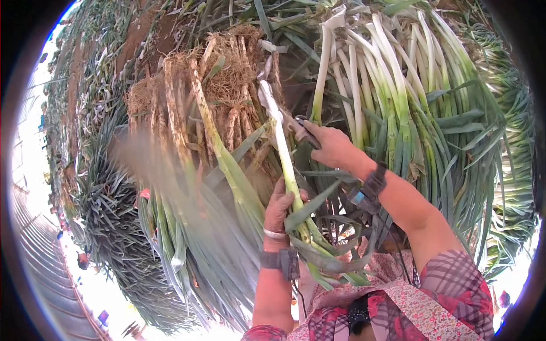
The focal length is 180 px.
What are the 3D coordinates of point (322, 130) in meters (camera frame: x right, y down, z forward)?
(0.089, -0.092, 0.344)

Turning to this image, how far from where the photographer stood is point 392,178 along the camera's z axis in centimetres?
27.0

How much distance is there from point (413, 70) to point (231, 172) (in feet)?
1.928

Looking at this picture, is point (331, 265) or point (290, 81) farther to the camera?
point (290, 81)

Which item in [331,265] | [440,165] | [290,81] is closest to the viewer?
[331,265]

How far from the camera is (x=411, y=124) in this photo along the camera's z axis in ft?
1.052

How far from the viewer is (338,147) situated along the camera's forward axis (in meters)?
0.319

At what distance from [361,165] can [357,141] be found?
0.219 metres

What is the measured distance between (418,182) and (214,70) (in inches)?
23.99

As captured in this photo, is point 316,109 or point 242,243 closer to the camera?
point 242,243

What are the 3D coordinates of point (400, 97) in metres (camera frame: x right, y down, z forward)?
(0.306, -0.198, 0.330)

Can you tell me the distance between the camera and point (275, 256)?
0.331 m

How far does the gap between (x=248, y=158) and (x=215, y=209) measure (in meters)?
0.158

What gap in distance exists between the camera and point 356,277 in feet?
0.909

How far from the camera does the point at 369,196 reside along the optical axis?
0.307 metres

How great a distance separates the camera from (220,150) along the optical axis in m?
0.363

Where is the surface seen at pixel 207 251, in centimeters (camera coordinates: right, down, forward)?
(-17.9, 19.0, 38.3)

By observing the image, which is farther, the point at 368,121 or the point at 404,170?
the point at 368,121

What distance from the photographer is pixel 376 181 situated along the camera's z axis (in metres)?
0.280

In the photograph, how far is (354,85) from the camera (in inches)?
17.06

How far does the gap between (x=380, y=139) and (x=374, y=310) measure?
1.352 ft

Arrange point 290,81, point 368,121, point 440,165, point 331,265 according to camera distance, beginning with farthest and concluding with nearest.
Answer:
point 290,81 → point 368,121 → point 440,165 → point 331,265

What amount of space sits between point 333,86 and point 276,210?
0.419m
